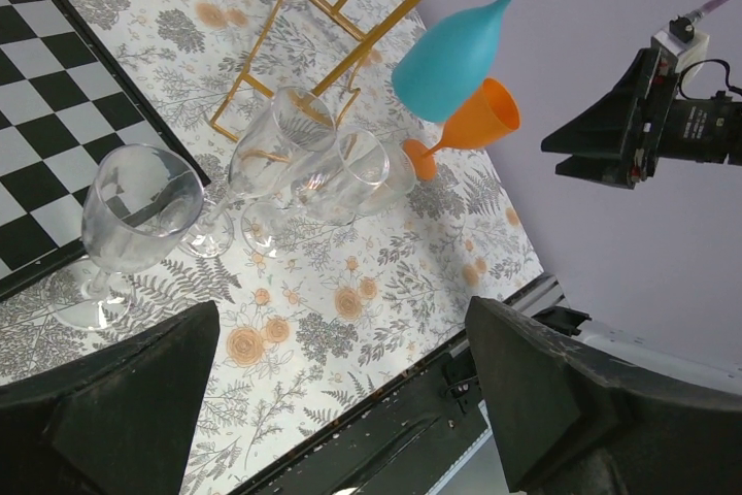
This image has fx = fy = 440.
<question>For alignment with the floral cloth at 340,309, is a rightward move of the end effector required?
A. Yes
B. No</question>
<answer>B</answer>
<question>Sideways distance, fingertips to the black-and-white chessboard at 25,110?
A. right: 0.28 meters
B. left: 0.28 meters</question>
<answer>B</answer>
<question>distance camera the black-and-white chessboard at 25,110
A. 0.38 meters
B. 0.22 meters
C. 0.13 meters</question>
<answer>A</answer>
